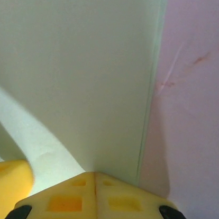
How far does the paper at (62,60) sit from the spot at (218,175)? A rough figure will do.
The distance is about 6 cm.
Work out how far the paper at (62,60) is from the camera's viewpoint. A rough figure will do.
Its depth is about 7 cm.
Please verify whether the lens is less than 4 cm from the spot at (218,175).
no
